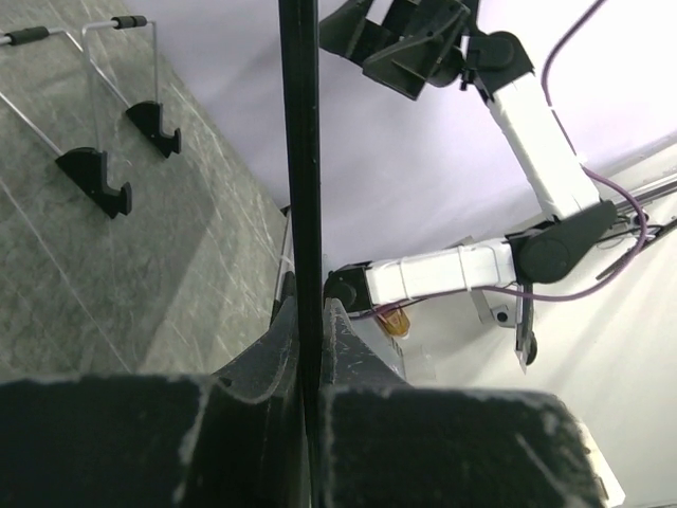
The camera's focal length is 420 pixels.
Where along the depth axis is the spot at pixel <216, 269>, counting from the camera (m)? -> ~0.534m
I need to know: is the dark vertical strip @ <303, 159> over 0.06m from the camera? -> yes
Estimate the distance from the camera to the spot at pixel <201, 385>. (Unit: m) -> ~0.036m
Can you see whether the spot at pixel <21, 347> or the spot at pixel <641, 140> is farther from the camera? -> the spot at pixel <641, 140>
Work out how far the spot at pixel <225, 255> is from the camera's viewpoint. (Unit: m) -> ~0.567m
